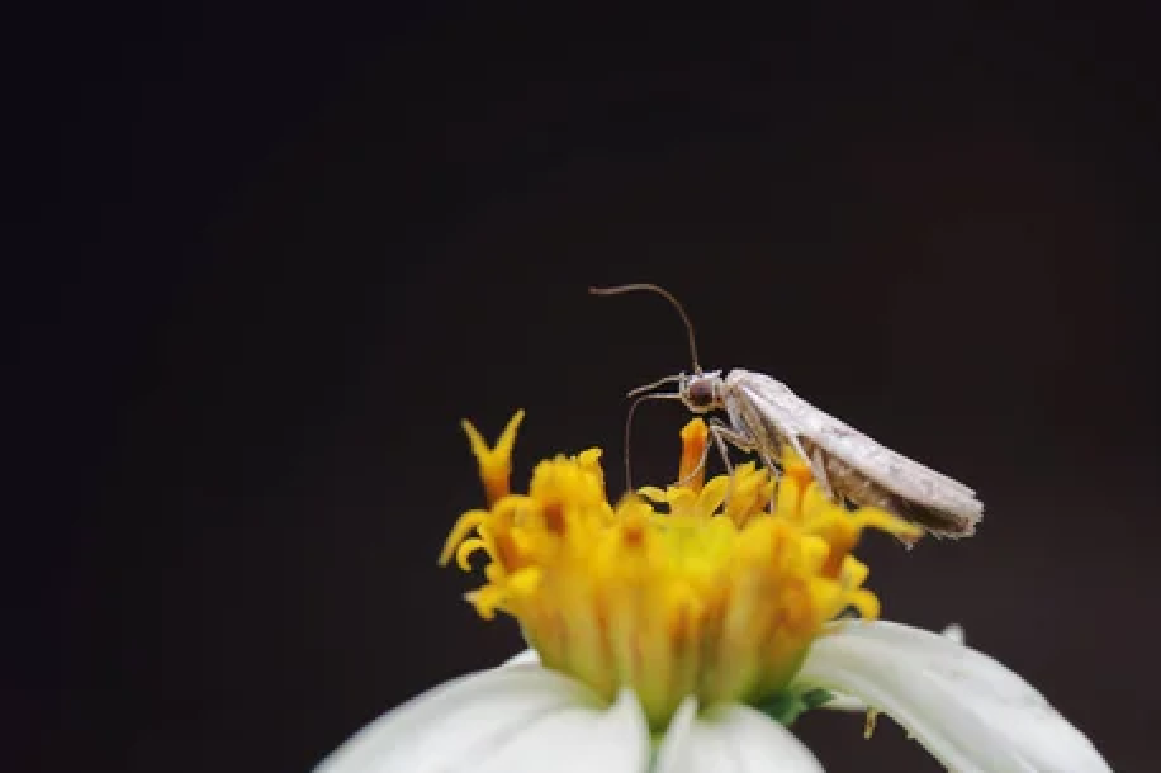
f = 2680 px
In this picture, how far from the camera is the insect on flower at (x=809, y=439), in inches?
3.2

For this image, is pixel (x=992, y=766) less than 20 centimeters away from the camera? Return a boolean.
True

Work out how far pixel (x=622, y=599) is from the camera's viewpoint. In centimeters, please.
7.6

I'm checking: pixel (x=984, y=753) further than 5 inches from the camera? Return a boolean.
False

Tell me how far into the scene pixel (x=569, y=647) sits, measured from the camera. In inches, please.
3.0

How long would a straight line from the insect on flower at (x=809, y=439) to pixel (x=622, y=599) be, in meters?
0.010

